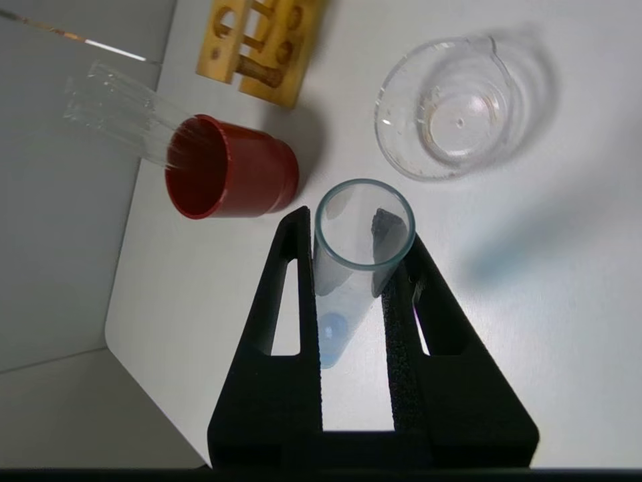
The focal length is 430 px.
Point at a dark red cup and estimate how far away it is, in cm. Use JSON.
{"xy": [232, 179], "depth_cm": 32.0}
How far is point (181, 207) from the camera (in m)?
0.35
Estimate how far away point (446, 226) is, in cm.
31.1
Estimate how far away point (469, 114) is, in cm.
29.6
